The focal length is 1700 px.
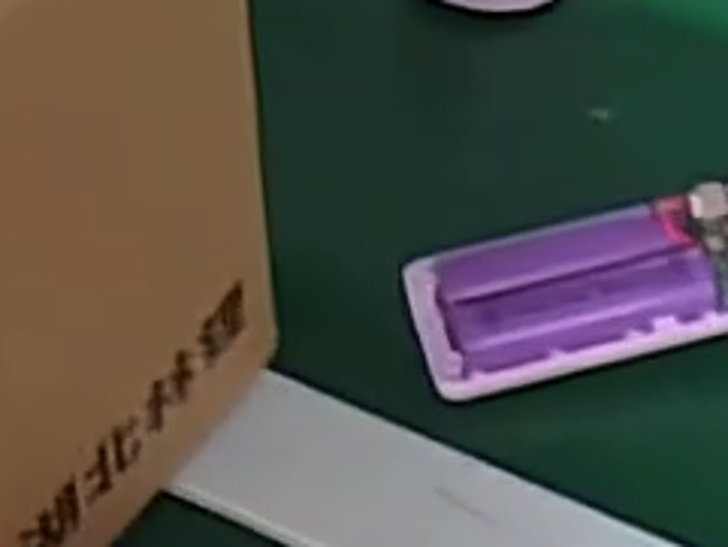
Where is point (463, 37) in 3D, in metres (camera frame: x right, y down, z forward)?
(0.032, -0.076, 0.549)

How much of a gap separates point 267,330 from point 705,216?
116 mm

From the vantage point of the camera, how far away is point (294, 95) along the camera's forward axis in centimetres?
55.4

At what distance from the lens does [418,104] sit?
55.3 centimetres

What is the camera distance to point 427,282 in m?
0.442

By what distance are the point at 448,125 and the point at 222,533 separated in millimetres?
197

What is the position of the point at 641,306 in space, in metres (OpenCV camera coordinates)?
(0.069, 0.008, 0.419)

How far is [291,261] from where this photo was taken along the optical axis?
56.0cm

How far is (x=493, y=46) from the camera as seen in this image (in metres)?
0.548

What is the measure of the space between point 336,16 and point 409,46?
0.081 ft

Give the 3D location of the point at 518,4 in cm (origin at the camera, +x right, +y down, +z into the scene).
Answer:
(4.8, -8.5, 53.7)

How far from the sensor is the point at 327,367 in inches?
21.91

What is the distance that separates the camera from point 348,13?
54.9cm

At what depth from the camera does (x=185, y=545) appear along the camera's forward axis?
396 mm

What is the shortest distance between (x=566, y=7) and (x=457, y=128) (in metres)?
0.052

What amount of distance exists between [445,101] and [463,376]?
15.2 centimetres

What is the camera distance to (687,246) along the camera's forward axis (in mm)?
423

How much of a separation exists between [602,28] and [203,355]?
214 mm
